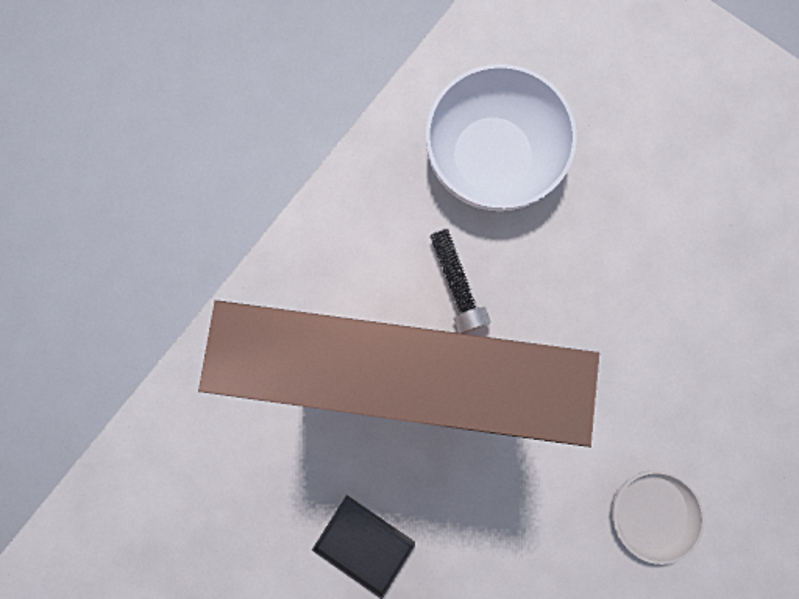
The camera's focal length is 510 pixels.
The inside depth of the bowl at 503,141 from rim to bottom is 4cm.
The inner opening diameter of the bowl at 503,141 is 13cm.
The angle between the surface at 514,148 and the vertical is 90 degrees.
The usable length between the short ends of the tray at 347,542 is 7cm.
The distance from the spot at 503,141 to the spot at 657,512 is 37cm.
